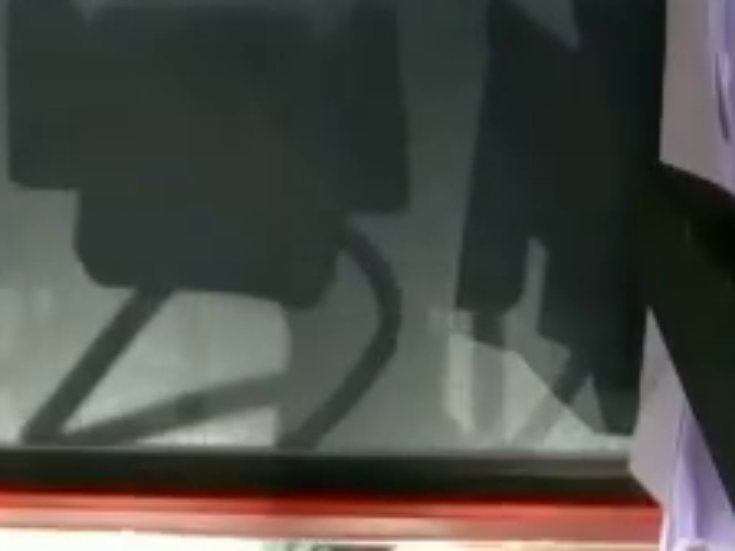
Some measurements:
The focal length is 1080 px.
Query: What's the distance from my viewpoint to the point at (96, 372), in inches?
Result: ~8.4 inches.
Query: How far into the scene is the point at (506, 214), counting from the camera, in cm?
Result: ~22.0 centimetres.
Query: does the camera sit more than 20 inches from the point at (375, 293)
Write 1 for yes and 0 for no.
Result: 0
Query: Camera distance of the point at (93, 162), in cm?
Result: ~21.1 centimetres.
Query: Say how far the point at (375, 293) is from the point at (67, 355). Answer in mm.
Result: ~63 millimetres.
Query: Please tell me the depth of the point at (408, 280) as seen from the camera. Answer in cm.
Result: ~21.9 centimetres.
